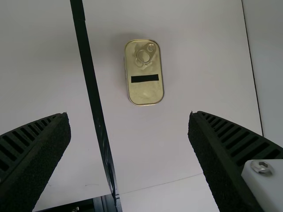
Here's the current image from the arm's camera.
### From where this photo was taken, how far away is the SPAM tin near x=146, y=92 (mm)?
267

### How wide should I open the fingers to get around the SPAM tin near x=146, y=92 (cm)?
5.5

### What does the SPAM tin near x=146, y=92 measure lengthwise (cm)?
10.1

